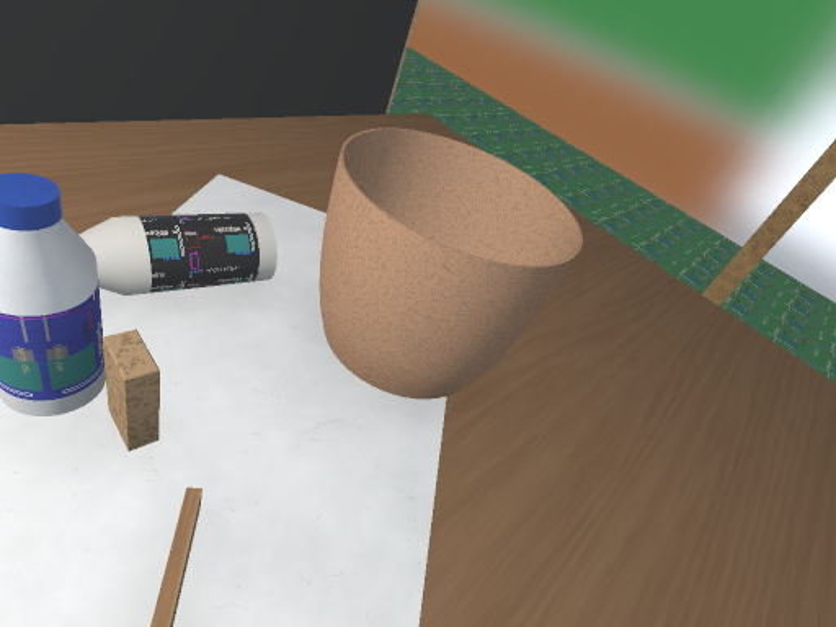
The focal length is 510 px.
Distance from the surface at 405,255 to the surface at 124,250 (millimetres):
204
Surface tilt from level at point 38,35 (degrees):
90
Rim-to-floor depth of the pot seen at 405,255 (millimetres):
148
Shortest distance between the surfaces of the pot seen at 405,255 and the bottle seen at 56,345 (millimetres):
140
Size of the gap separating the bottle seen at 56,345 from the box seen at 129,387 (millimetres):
13
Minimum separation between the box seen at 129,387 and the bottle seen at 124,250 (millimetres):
86
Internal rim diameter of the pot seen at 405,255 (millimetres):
182
